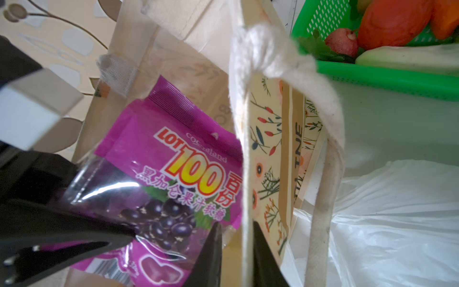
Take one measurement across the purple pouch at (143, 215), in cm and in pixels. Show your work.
True span ≈ 16.2 cm
Edge pixels: (96, 273), (217, 124)
Apparent span = √((217 - 96)² + (273 - 124)²) = 192 px
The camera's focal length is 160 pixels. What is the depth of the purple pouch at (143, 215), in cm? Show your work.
Depth = focal length · true span / apparent span = 160 · 16.2 / 192 = 13.5 cm
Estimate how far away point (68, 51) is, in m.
0.44
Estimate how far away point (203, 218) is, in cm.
13.9
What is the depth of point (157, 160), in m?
0.12
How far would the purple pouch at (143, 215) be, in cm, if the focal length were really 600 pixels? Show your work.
Depth = focal length · true span / apparent span = 600 · 16.2 / 192 = 50.6 cm
